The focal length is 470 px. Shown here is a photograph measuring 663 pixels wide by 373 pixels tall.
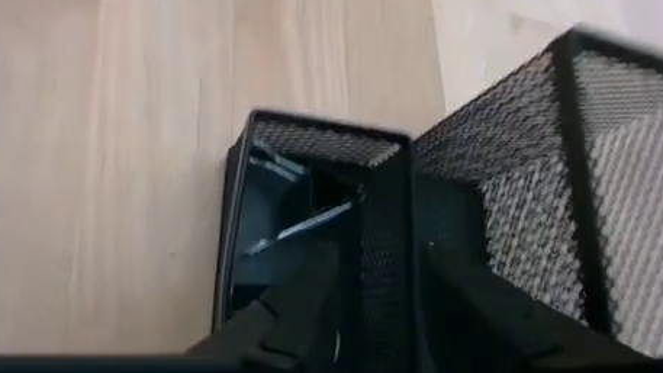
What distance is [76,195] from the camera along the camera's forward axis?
14.4 centimetres

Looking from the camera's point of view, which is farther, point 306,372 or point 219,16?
point 219,16

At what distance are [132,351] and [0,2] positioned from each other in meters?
0.120

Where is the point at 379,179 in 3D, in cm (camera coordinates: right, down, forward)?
(1.7, -0.3, 16.2)

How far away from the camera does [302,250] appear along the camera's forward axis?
16.2cm

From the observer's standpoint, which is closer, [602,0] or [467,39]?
[467,39]

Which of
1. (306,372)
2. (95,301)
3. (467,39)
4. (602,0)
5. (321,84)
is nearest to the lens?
(306,372)

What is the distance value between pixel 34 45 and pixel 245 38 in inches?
2.82

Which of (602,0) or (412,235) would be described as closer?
(412,235)

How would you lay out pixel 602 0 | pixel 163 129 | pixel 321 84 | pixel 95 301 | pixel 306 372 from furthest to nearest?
pixel 602 0 > pixel 321 84 > pixel 163 129 > pixel 95 301 > pixel 306 372

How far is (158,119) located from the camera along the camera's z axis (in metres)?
0.160

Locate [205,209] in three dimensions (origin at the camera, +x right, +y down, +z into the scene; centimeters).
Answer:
(-4.3, 0.8, 15.8)

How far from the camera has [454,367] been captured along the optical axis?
8.2 cm

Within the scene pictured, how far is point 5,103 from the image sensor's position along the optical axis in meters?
0.143

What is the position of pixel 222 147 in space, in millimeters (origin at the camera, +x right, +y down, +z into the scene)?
(-39, -14, 166)

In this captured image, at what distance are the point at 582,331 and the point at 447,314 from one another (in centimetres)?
2.6

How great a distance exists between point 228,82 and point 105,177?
5.5cm

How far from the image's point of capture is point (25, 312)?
131 mm

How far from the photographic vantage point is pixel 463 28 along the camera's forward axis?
8.98 inches

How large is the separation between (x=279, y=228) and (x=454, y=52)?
125mm

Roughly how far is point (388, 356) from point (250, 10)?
0.138m

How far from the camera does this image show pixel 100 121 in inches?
5.99

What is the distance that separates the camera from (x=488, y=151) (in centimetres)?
16.1
